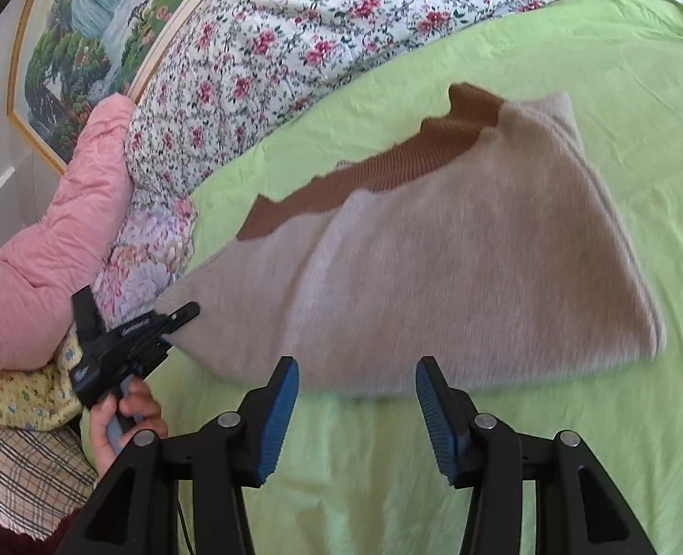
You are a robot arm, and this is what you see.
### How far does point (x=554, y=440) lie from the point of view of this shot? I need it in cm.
6.1 centimetres

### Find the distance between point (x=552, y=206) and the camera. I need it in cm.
12.9 centimetres

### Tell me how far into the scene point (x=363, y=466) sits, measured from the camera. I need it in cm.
16.2 centimetres

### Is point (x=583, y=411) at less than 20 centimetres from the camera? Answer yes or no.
Yes

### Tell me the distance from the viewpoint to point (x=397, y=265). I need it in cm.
20.4 centimetres

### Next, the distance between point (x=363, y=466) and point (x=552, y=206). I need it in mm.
190 millimetres

